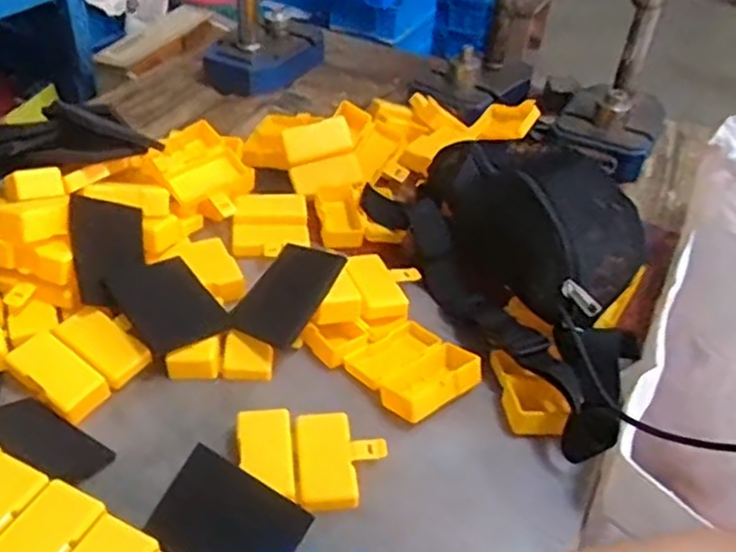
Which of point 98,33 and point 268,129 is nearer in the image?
point 268,129

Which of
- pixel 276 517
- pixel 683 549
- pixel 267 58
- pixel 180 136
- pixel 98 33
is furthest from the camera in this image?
pixel 98 33

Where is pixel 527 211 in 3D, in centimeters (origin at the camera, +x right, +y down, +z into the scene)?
(14.3, -5.7, 65.8)

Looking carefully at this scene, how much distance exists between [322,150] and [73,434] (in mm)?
428

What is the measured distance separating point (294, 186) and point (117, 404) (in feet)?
1.120

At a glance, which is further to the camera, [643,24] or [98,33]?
[98,33]

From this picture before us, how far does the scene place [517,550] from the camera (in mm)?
515

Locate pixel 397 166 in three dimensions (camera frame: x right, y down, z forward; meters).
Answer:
(0.034, -0.130, 0.861)

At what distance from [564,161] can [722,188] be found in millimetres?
168

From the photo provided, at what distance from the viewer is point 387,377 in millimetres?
607

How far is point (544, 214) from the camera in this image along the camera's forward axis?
638 mm

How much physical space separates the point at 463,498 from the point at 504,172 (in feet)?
1.027

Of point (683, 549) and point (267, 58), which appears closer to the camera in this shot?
point (683, 549)

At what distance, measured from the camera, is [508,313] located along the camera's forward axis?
0.656m

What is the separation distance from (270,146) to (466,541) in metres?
0.513

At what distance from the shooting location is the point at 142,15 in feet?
5.644

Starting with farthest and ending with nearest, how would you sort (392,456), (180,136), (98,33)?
1. (98,33)
2. (180,136)
3. (392,456)

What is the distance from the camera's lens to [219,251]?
0.713 metres

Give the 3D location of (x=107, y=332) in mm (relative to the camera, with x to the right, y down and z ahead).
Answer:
(-223, 49, 602)

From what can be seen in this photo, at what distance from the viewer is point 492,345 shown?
2.088 ft

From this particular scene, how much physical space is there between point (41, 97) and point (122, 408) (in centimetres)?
139.0

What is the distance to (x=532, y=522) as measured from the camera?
52.9cm

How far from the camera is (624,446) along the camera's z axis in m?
0.507
